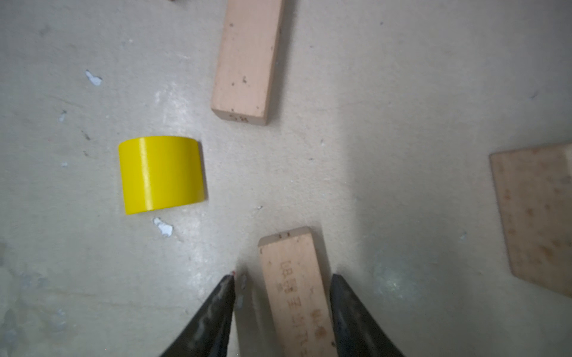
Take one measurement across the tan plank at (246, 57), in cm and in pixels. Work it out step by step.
True size ≈ 2.5 cm
Opposite edges: (219, 54), (274, 62)
Apparent size = √((274 − 219)² + (62 − 54)²) = 56 px
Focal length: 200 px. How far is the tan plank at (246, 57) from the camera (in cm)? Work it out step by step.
Depth = focal length × true size ÷ apparent size = 200 × 2.5 ÷ 56 = 8.9 cm
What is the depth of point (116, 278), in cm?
10.0
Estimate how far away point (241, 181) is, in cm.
10.3
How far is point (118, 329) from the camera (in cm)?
9.9
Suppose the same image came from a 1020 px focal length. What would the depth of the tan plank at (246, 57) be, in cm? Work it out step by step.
Depth = focal length × true size ÷ apparent size = 1020 × 2.5 ÷ 56 = 45.5 cm
